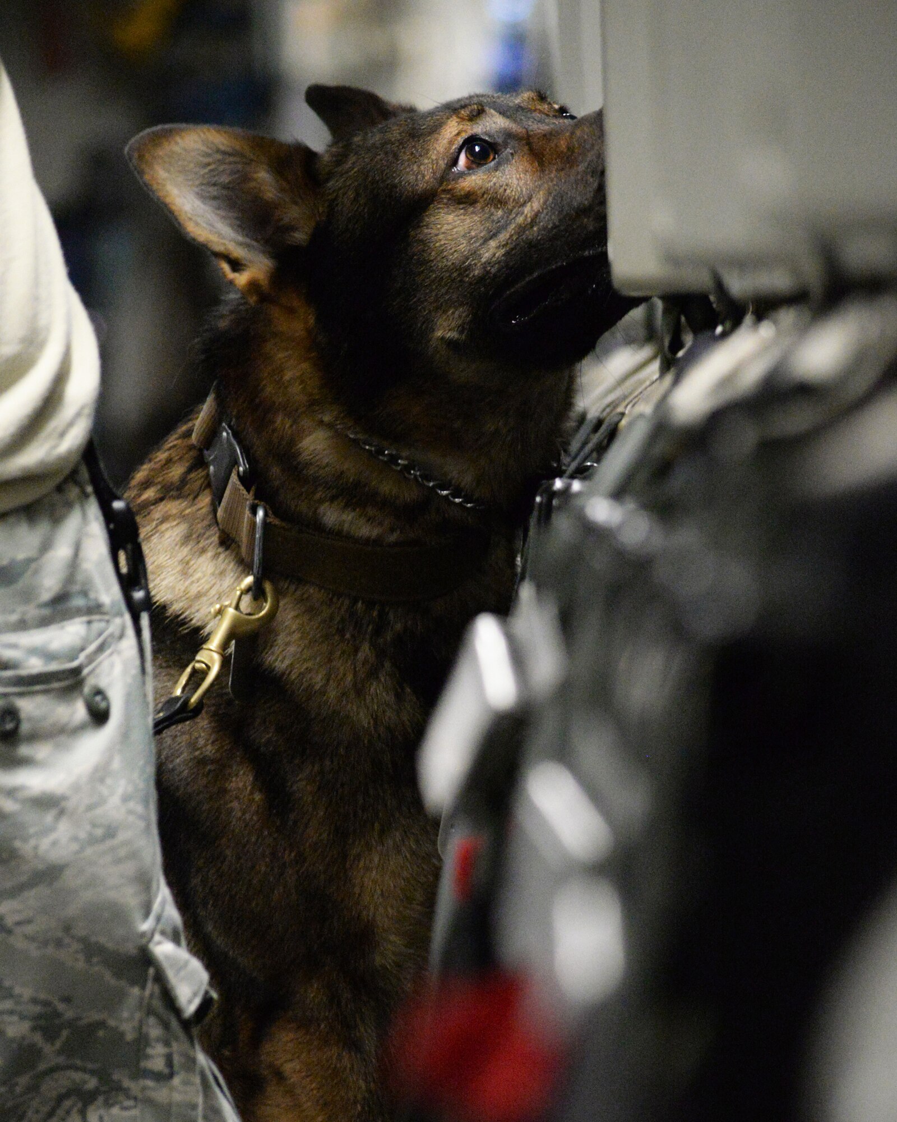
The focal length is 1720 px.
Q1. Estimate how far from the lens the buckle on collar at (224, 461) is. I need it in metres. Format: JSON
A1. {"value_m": 1.079}

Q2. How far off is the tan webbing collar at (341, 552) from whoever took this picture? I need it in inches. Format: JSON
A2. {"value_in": 41.9}

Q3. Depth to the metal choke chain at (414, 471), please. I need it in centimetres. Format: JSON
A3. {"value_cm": 110.0}

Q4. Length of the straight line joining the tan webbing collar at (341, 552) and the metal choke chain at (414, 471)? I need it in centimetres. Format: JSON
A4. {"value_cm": 7.7}

